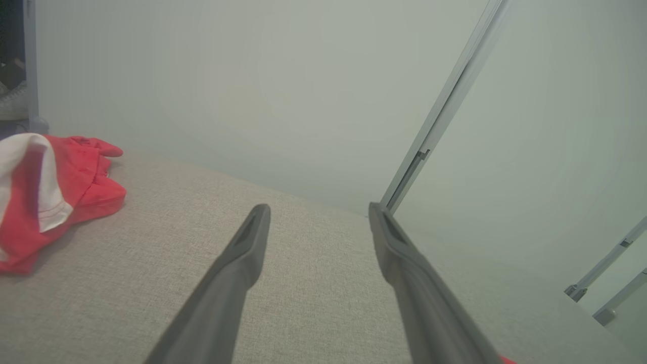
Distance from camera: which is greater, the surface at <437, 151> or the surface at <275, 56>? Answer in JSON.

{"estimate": "surface at <437, 151>"}

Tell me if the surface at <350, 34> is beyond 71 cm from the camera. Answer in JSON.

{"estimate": false}

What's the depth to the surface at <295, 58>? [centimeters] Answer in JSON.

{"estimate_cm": 57.9}

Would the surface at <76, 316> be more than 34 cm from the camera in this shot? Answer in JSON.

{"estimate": false}

